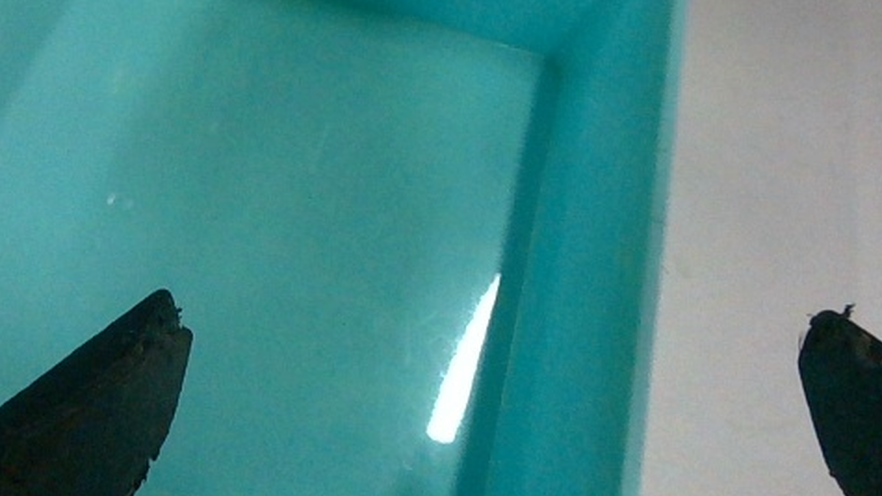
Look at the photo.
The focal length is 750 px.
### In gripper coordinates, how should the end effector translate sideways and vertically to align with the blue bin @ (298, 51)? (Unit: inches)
Left by 2.5 inches and down by 1.8 inches

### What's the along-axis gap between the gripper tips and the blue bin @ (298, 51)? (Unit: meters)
Around 0.200 meters

